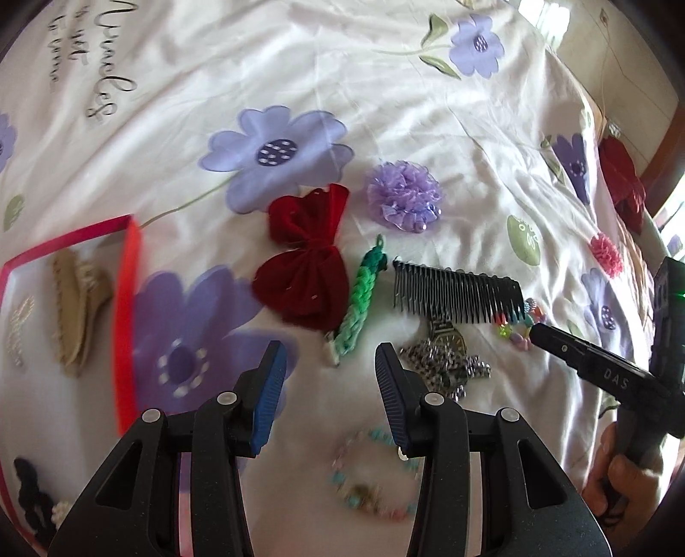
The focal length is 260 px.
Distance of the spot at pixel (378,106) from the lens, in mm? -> Somewhere near 304 millimetres.
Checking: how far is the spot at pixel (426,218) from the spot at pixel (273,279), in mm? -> Roughly 147 millimetres.
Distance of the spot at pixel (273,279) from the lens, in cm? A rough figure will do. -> Close to 19 centimetres.
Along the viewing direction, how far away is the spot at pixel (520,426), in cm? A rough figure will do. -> Estimated at 6 centimetres.
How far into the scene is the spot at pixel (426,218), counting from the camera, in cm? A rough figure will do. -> Depth: 23 centimetres.
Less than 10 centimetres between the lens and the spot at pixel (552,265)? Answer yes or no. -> No.
